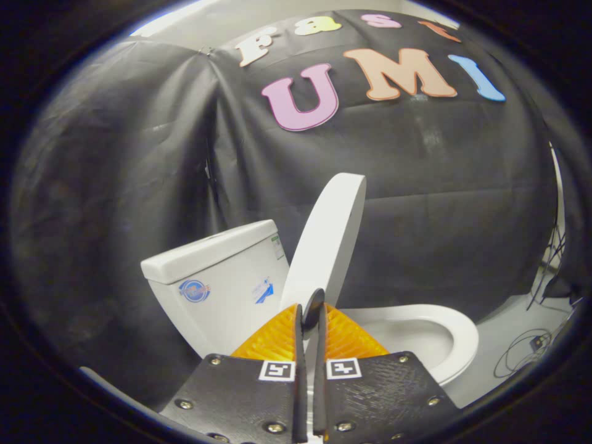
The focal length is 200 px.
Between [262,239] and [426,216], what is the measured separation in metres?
0.497

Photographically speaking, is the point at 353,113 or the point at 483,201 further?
the point at 353,113

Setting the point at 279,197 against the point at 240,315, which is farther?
the point at 279,197

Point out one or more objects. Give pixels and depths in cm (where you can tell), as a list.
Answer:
- black cloth wall [435, 203]: 52.2 cm
- white toilet tank [219, 277]: 30.8 cm
- toilet lid [324, 246]
- toilet seat [441, 336]: 27.9 cm

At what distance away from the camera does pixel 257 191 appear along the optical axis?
0.789m

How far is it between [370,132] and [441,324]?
2.152 ft

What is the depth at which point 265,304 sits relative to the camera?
1.293 feet

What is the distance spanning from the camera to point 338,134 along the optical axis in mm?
629

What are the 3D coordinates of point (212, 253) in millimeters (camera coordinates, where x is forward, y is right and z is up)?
(309, -138, -58)

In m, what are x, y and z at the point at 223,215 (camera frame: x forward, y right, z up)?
(0.745, -0.279, 0.030)

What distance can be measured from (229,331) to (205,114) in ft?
2.974

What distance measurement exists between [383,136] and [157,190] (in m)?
0.750

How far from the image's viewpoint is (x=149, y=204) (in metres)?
0.503

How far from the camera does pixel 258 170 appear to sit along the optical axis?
30.65 inches

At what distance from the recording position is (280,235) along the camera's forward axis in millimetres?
801

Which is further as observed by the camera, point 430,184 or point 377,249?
point 377,249

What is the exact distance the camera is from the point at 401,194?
1.870ft

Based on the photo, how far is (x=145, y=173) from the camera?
1.637 ft
